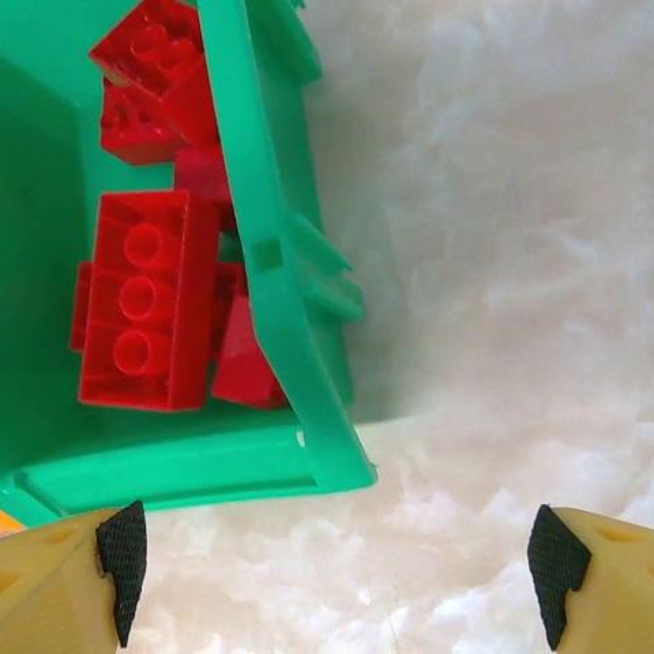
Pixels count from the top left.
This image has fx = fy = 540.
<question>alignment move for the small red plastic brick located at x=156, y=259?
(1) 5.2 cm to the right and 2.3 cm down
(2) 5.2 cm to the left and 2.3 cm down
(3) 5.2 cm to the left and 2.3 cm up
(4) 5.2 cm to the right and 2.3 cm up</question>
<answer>3</answer>
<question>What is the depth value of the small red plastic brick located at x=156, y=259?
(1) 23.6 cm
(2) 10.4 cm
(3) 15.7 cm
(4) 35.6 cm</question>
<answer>3</answer>
